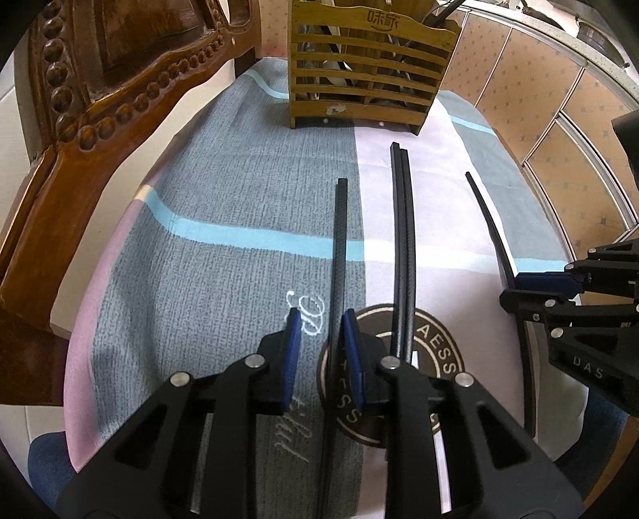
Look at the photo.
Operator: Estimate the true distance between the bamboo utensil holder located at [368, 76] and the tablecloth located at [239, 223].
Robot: 6.4 in
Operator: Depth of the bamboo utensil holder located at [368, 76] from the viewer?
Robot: 6.6 in
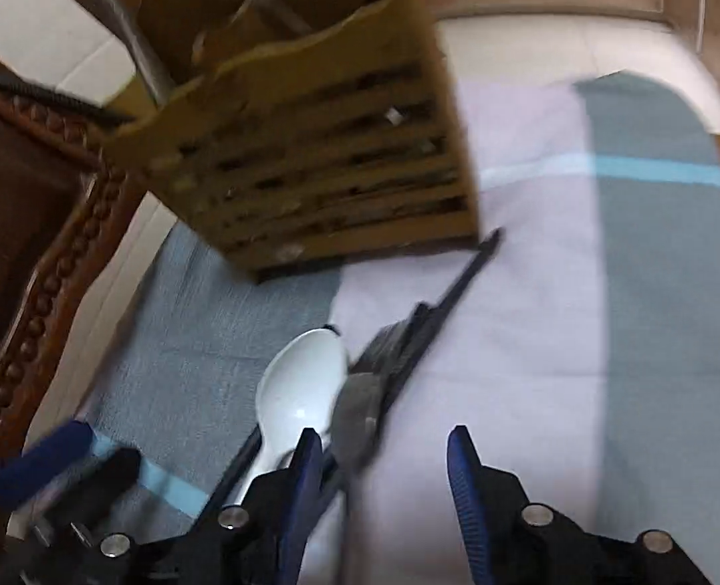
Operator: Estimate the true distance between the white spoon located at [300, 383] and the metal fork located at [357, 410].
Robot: 1.4 in
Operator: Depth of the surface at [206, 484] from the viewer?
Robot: 7.2 in
